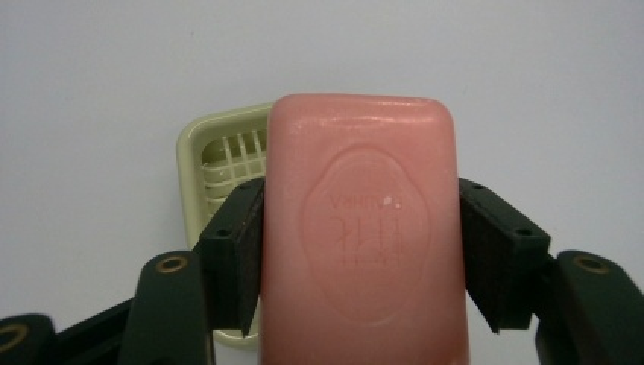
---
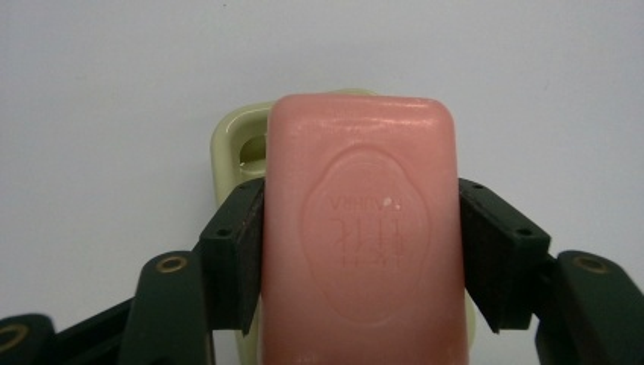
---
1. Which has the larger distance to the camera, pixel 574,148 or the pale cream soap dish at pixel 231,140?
Pixel 574,148
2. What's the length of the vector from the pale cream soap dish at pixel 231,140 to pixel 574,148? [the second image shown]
Roughly 7.4 inches
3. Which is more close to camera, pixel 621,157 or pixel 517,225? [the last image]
Pixel 517,225
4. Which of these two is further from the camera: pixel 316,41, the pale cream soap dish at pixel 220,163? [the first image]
Pixel 316,41
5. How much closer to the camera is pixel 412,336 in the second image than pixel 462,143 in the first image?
5.8 inches
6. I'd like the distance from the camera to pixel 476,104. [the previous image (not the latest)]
Roughly 9.4 inches
